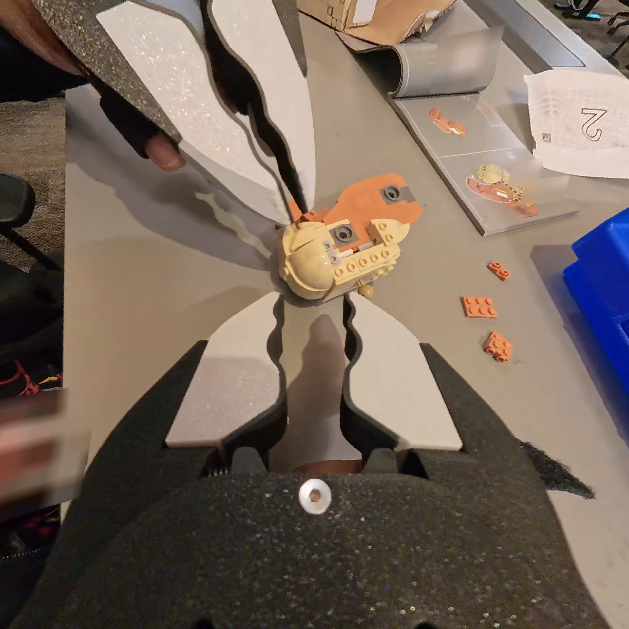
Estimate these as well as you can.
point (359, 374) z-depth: 81 mm
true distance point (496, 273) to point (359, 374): 197 mm
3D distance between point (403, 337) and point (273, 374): 49 mm
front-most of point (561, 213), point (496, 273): Point (496, 273)
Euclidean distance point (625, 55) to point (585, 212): 4716 mm
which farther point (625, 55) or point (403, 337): Point (625, 55)
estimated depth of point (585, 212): 267 mm
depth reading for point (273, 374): 80 mm
